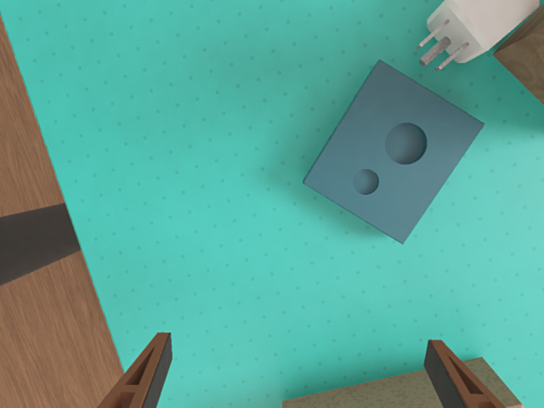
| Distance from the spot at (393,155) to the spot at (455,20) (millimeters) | 61 |
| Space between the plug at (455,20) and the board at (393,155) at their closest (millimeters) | 8 |
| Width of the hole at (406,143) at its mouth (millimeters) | 19 |
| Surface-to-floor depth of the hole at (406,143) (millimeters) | 6 |
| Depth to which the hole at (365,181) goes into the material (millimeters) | 3 |
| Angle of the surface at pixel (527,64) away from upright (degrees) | 0 |
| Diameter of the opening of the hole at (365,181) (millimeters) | 12 |
